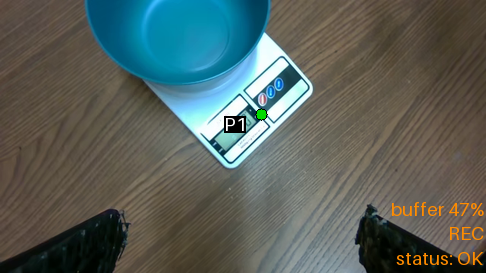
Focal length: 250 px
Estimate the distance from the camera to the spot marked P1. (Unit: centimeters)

30.4 centimeters

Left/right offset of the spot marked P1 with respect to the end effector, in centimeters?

2.2 centimeters to the right

